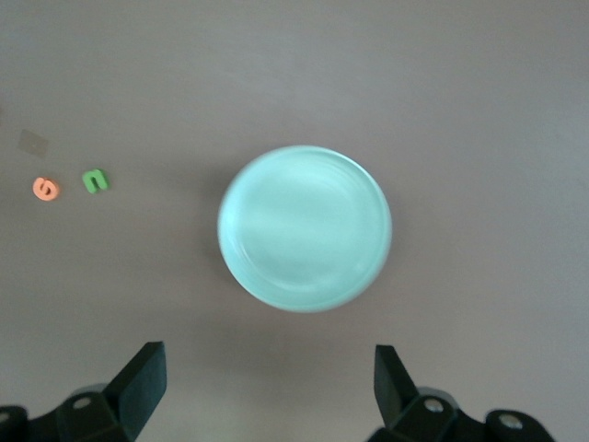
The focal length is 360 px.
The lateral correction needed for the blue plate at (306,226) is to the right.
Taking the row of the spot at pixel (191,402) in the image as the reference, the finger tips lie above it.
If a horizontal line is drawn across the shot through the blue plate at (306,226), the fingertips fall below it.
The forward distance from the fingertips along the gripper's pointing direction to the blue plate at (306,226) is 27 cm.
